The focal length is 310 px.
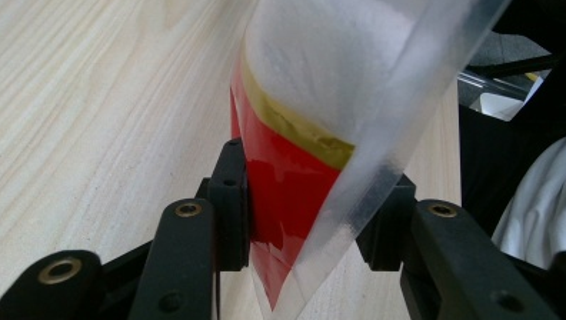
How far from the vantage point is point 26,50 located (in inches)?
8.11

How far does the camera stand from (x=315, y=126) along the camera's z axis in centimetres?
7.6

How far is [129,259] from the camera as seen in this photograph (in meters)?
0.067

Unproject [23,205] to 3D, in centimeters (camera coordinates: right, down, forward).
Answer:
(-13.8, 2.4, 16.2)

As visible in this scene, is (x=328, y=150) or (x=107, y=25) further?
(x=107, y=25)

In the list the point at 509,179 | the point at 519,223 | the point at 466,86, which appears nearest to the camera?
the point at 519,223

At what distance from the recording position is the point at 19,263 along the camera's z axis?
0.490 ft

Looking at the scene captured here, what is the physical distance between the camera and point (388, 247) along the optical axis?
86 mm

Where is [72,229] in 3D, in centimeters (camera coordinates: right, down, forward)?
(-11.2, 3.7, 16.1)

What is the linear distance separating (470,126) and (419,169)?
0.179 m

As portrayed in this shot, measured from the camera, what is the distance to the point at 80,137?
0.607ft

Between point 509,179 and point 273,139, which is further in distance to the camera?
point 509,179

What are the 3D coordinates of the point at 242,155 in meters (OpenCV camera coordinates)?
(-0.013, -0.002, 0.099)

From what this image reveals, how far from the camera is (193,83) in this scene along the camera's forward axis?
8.64 inches

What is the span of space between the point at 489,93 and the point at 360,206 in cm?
140.8

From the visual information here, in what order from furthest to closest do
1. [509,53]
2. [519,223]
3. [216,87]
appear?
[509,53] → [519,223] → [216,87]

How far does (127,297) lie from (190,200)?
1.02 inches

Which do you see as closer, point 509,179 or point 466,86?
point 509,179

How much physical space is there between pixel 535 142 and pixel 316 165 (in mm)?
378

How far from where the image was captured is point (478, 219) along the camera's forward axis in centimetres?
31.2

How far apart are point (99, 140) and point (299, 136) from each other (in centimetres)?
15.9

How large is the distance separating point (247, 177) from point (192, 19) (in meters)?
0.207

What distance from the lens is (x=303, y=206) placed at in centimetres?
8.1
